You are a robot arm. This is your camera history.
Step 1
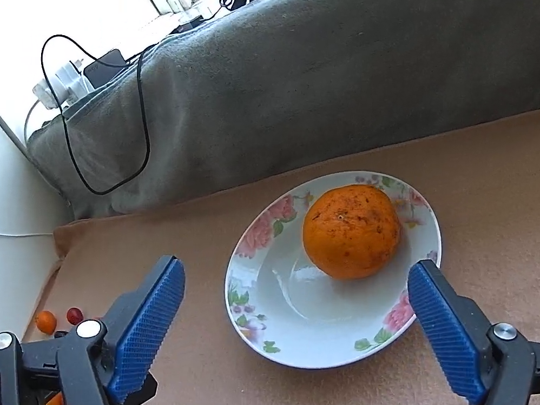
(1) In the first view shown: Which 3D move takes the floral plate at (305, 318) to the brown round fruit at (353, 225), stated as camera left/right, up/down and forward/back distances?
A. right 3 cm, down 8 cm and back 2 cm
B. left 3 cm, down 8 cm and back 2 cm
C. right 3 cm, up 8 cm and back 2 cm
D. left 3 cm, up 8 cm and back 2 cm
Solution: C
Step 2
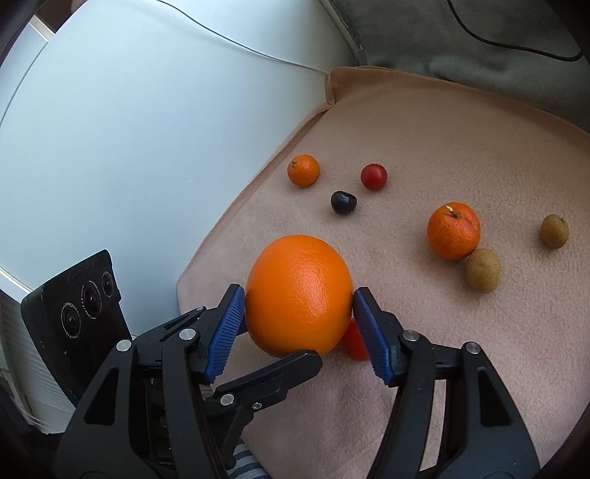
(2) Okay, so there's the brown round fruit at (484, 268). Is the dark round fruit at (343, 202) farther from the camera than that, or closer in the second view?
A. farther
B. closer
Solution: A
